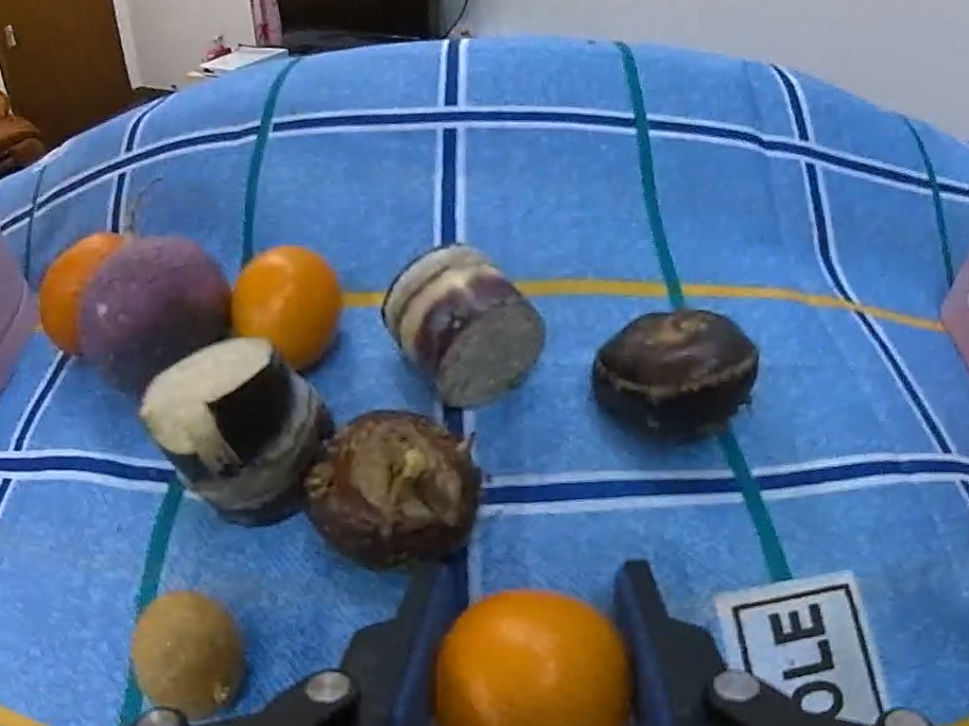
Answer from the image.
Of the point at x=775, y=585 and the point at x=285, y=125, the point at x=775, y=585 is lower.
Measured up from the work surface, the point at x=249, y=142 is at 3.9 cm.
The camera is 11.9 cm above the work surface.
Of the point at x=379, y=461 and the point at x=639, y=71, the point at x=639, y=71 is higher.
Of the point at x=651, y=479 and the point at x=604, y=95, the point at x=651, y=479 is lower.
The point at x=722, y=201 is 1.8 cm above the work surface.
